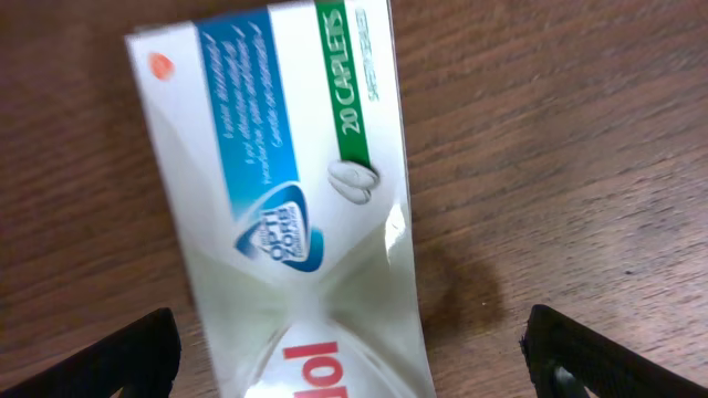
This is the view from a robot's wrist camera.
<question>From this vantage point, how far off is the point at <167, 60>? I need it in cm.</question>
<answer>7.0 cm</answer>
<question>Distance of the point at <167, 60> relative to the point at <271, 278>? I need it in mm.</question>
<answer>49 mm</answer>
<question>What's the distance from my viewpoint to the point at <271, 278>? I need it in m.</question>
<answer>0.076 m</answer>
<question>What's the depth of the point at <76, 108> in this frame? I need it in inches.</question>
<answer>3.9 in</answer>
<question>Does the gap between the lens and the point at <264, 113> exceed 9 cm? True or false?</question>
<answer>false</answer>
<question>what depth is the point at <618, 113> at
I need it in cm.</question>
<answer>9.7 cm</answer>
